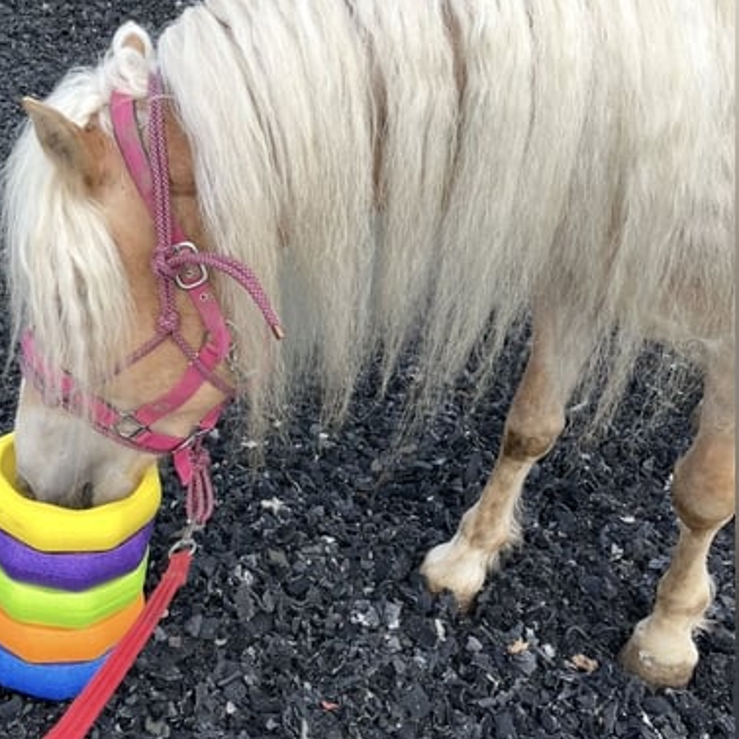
Looking at this photo, what's the depth of the orange ring located at (53, 636)? No need to be exact. about 6 ft
